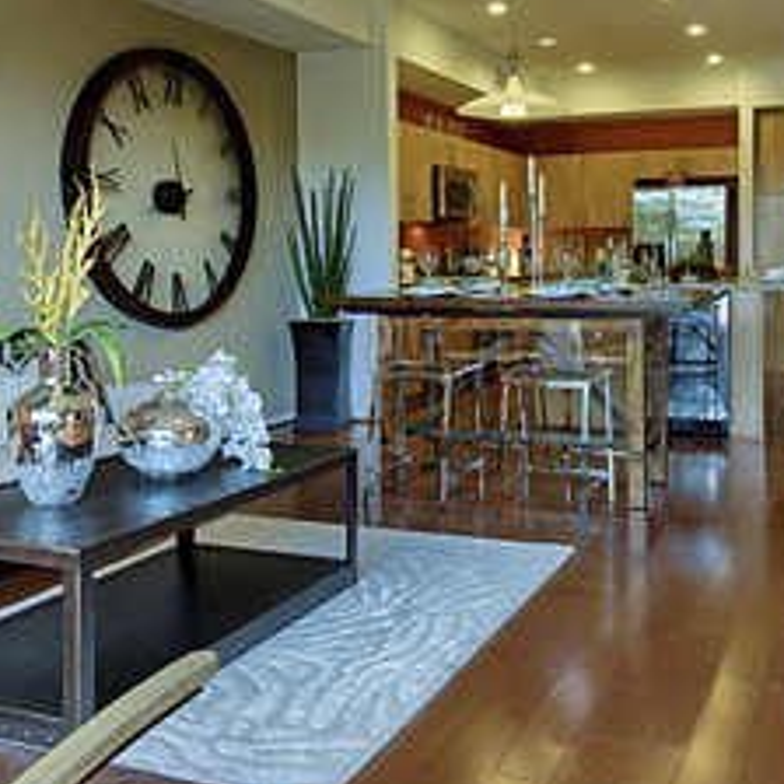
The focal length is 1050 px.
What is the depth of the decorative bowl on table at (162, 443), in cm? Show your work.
Edges: (118, 440), (218, 440)
Actual span ~ 29.6 cm
Span in pixels = 218 - 118 = 100 px
Distance from the camera = focal length * actual span / span in pixels = 1050 * 29.6 / 100 = 310.8 cm
